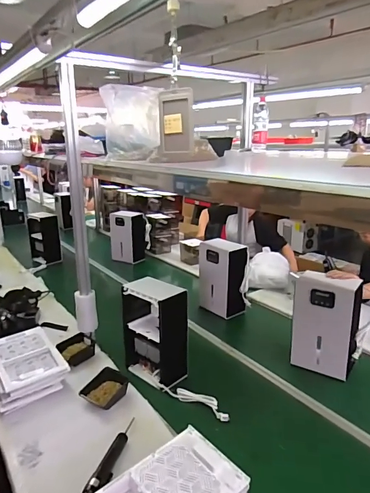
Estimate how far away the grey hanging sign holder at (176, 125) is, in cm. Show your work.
Opposite edges: (177, 88), (178, 154)
Real size ≈ 11.6 cm
Apparent size = √((178 - 177)² + (154 - 88)²) = 66 px
Focal length ≈ 370 px
Depth = focal length × real size / apparent size = 370 × 11.6 / 66 = 65.0 cm
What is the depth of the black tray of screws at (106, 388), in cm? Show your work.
Opposite edges: (90, 403), (122, 374)
Real size ≈ 14.9 cm
Apparent size = √((122 - 90)² + (403 - 374)²) = 43 px
Depth = focal length × real size / apparent size = 370 × 14.9 / 43 = 128.2 cm
